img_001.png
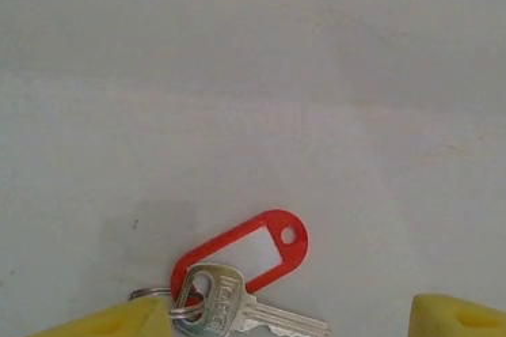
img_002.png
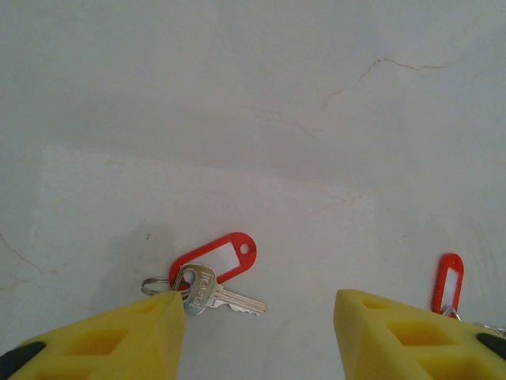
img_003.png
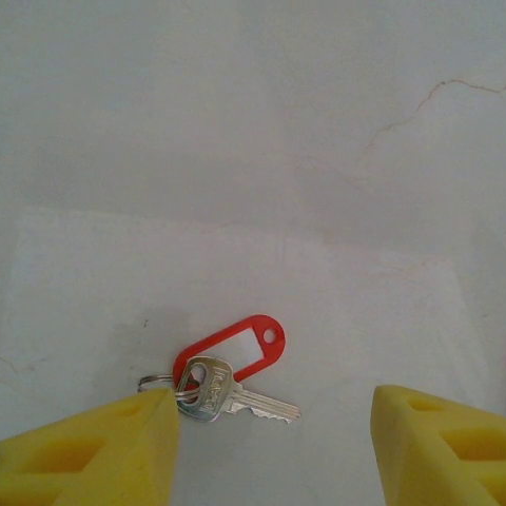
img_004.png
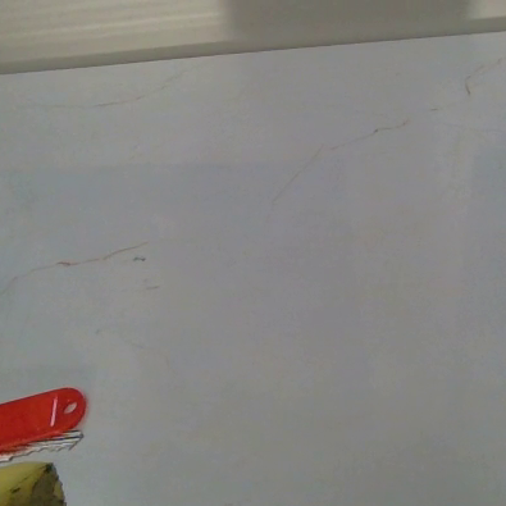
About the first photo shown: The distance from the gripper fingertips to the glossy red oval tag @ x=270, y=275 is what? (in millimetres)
87mm.
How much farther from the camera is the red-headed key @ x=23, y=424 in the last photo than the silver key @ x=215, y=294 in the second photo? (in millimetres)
34mm.
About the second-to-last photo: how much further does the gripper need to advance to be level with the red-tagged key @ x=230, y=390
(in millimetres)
57mm.
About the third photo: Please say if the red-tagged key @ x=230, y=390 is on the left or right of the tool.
Left.
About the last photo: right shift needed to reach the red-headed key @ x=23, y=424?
No.
